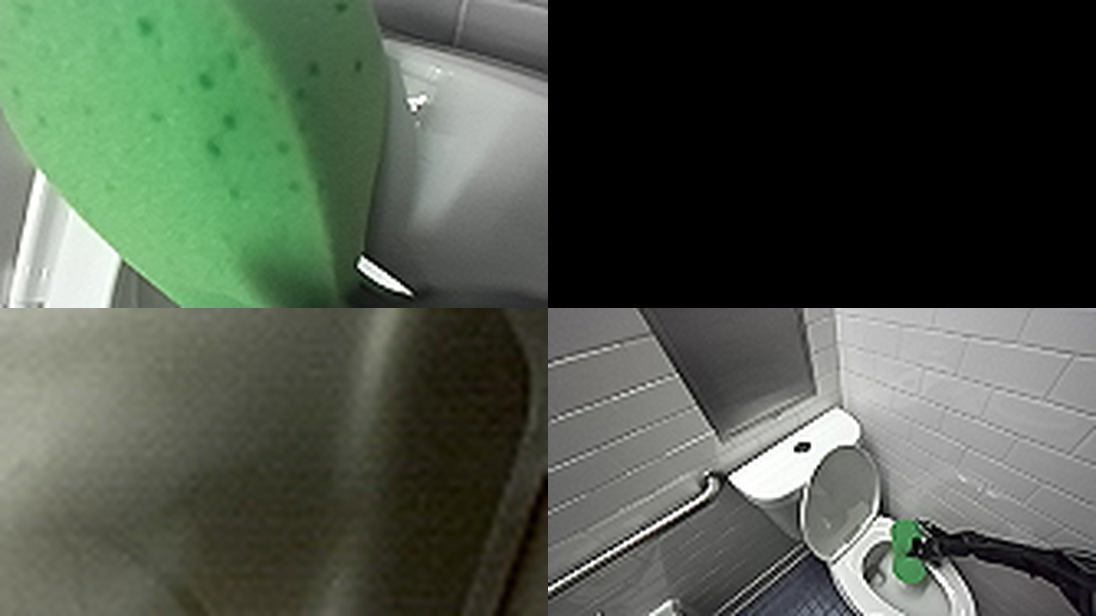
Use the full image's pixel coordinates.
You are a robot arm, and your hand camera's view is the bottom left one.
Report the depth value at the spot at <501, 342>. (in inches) about 5.9 in
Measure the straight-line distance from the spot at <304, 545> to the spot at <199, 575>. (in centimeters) about 3.5 cm
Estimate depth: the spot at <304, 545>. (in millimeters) about 179 mm
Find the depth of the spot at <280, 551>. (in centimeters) about 17.8 cm
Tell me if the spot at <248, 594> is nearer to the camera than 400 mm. yes
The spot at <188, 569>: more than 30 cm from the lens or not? no
